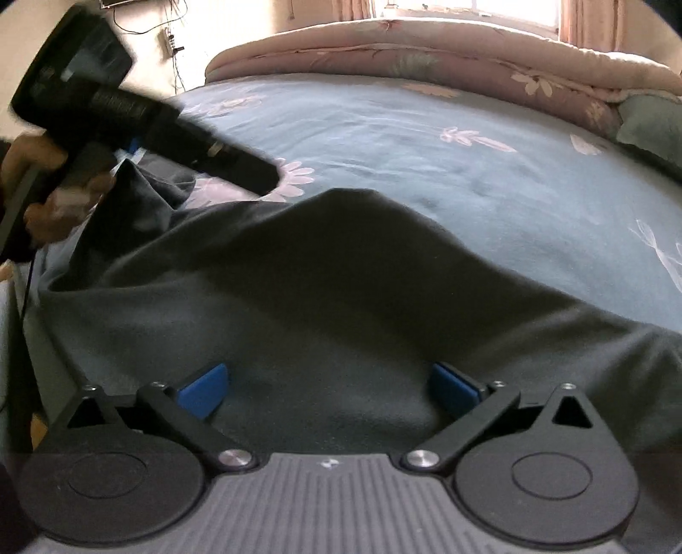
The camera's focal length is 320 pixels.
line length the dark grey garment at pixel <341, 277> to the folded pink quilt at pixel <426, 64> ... 865 millimeters
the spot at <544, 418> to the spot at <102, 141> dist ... 228 millimeters
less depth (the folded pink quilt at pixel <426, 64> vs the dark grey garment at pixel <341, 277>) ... the dark grey garment
